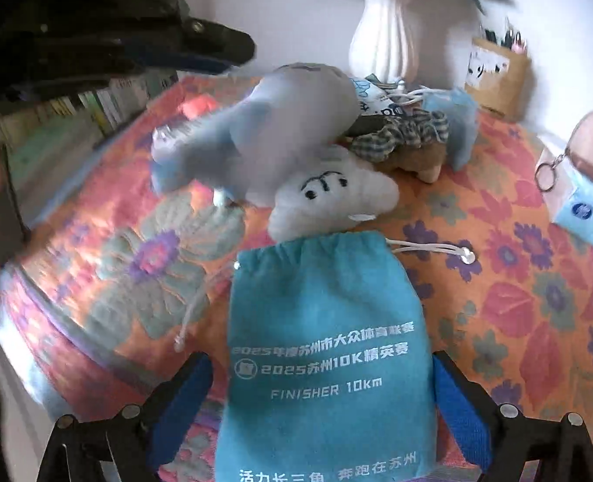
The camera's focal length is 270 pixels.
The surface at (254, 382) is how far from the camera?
Around 10.6 centimetres.
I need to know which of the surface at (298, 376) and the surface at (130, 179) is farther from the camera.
The surface at (130, 179) lies farther out.
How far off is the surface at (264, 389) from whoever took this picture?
I'd estimate 10.3 centimetres.
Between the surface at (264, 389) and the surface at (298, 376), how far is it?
Close to 1.6 centimetres.
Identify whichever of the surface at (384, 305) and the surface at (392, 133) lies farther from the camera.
The surface at (392, 133) lies farther out.
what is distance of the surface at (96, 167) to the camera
That's 29.0 centimetres.
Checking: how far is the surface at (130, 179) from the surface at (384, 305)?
Roughly 27.1 centimetres.
